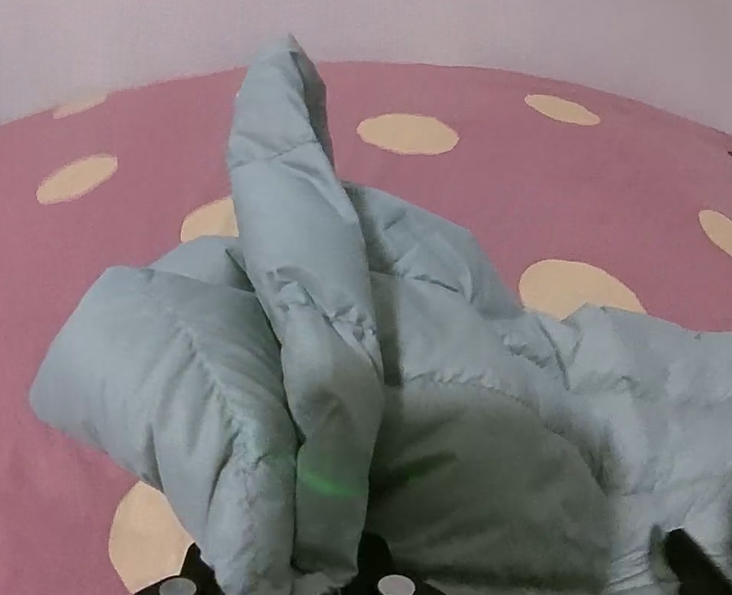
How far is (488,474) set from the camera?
0.432 feet

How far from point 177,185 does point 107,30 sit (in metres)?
0.493

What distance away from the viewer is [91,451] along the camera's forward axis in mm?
217

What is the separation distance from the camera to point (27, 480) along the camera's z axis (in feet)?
0.654

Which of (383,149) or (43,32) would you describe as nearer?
(383,149)

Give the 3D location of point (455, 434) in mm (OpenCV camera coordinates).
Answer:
(27, 39, 131)

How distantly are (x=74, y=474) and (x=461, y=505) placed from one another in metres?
0.207

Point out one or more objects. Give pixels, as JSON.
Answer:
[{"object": "pale blue quilted puffer jacket", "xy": [473, 405]}]

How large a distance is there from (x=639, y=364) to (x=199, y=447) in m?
0.225

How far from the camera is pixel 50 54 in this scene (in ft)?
2.107

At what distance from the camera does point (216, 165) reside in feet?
1.468

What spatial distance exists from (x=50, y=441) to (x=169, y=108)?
1.712 feet

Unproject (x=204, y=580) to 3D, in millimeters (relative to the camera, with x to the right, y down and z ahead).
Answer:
(-28, 51, 70)

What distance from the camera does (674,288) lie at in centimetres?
34.1

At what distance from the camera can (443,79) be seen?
634mm

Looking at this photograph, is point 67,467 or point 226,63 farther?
point 226,63

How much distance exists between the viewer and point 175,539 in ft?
0.612

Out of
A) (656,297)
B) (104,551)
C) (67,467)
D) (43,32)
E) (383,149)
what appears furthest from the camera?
(43,32)
